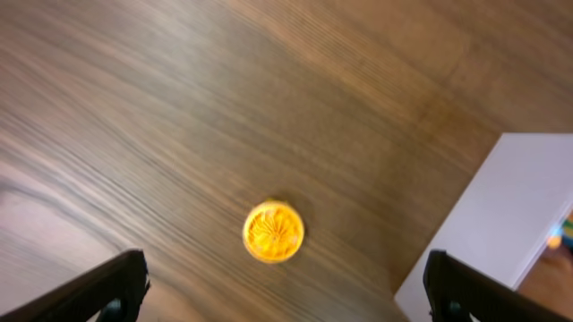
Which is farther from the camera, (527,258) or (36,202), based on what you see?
(36,202)

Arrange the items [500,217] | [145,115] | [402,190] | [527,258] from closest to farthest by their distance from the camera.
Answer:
[527,258]
[500,217]
[145,115]
[402,190]

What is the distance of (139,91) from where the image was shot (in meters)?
0.249

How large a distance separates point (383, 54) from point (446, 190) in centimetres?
14.1

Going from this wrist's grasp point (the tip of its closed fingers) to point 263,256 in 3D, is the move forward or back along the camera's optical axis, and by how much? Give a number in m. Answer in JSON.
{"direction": "forward", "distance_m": 0.152}

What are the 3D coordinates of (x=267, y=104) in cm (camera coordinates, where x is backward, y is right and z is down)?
(-25.7, -1.8, -5.1)

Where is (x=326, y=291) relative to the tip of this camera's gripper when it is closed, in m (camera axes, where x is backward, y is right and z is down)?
(-0.184, 0.038, 0.091)

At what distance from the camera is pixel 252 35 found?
250 mm

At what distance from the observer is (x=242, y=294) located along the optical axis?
0.899 ft

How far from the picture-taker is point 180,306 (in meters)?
0.272

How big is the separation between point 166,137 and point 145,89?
44 mm

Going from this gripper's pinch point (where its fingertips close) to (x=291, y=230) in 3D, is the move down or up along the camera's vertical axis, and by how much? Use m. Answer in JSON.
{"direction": "down", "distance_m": 0.025}

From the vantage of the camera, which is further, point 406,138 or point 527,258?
point 406,138

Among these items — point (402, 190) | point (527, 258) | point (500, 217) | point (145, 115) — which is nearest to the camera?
point (527, 258)

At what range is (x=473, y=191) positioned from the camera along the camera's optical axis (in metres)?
0.267

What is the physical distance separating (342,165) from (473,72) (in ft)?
0.485

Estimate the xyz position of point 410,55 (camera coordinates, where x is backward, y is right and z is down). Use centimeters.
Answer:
(-26.0, 11.1, -9.6)

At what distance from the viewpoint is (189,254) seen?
0.876ft

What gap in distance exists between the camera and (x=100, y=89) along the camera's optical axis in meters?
0.247

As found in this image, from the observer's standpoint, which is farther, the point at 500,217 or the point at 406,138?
the point at 406,138

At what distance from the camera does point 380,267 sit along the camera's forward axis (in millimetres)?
280

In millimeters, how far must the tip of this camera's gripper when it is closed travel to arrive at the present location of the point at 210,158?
181

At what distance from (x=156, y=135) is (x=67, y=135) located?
0.249 ft

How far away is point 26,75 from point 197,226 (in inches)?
7.57

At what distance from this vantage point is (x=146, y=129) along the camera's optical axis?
253mm

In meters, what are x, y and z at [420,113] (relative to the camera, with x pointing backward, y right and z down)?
(-0.266, 0.122, -0.045)

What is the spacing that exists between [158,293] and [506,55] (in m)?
0.391
